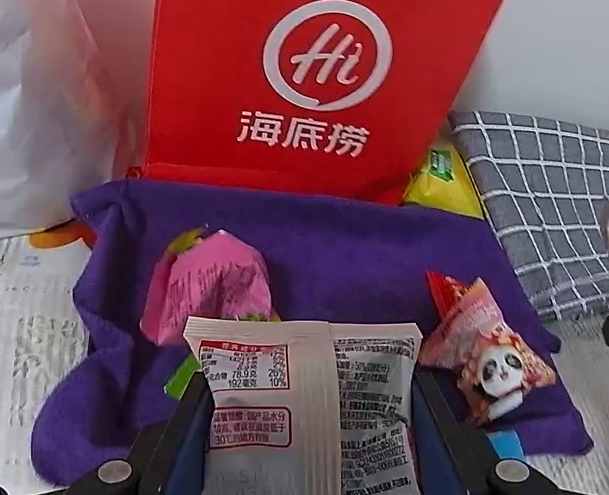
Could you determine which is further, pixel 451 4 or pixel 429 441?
pixel 451 4

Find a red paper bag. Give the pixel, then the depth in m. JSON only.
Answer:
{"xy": [320, 49], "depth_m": 0.275}

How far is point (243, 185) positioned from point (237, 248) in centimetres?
9.8

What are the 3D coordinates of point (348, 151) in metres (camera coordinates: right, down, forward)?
(0.033, -0.074, 0.344)

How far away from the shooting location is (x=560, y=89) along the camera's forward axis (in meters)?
0.478

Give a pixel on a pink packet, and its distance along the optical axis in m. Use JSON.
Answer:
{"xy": [208, 287], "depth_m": 0.246}

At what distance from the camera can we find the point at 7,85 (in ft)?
0.664

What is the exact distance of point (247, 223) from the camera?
35.5 cm

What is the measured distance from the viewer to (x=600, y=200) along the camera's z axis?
1.628 feet

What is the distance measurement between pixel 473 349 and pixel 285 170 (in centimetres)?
19.3

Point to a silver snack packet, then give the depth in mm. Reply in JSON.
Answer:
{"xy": [312, 420], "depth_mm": 97}

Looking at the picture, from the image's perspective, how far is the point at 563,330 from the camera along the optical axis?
0.396m

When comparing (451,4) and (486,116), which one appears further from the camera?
(486,116)

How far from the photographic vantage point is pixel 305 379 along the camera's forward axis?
0.340 ft

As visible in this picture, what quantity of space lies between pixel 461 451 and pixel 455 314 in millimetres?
264

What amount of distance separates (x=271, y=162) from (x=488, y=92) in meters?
0.284

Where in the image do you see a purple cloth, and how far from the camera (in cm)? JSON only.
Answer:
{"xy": [356, 243], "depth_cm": 38.3}

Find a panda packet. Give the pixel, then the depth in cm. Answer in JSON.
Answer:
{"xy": [491, 361], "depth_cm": 28.7}

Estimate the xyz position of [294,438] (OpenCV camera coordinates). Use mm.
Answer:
(-2, 42, 94)

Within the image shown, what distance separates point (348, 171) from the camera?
360 mm

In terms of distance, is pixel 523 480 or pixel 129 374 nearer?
pixel 523 480

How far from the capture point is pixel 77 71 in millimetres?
256
